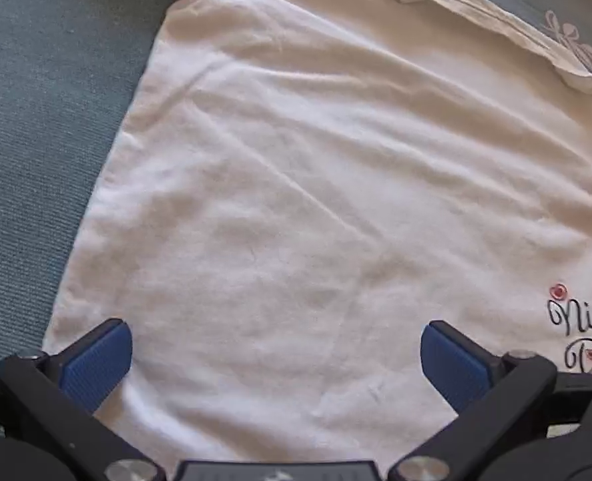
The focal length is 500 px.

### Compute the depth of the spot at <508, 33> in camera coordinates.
It's about 328 millimetres away.

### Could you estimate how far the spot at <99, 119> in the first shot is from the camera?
Maybe 171 millimetres.

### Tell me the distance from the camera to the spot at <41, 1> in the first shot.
Looks like 176 millimetres.

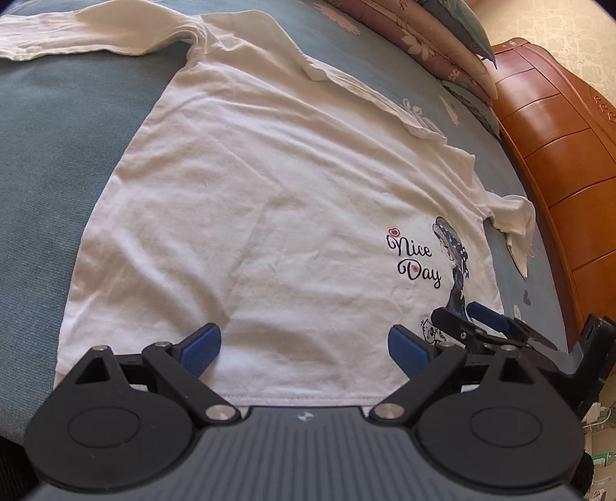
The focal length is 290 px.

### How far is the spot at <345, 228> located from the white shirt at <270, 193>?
My estimate is 69 millimetres.

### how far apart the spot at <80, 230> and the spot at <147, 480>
That's roughly 147 millimetres.

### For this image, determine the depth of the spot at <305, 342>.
It's about 175 millimetres away.

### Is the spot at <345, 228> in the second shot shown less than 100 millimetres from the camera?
No

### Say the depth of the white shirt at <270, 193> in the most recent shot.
It's roughly 202 millimetres from the lens.

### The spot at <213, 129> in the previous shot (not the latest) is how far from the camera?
Depth: 186 millimetres.

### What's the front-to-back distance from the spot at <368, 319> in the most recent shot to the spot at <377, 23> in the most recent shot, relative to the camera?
That's about 475 millimetres.

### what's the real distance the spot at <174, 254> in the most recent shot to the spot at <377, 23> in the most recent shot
I'd say 990 millimetres.

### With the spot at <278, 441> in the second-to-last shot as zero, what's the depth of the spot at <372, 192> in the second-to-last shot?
The spot at <372, 192> in the second-to-last shot is farther by 58 millimetres.

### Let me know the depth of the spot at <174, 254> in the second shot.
About 150 millimetres from the camera.

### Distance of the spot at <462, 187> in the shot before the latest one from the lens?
It's 243 millimetres away.

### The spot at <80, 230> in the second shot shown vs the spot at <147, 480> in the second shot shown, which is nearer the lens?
The spot at <147, 480> in the second shot shown, it seems.

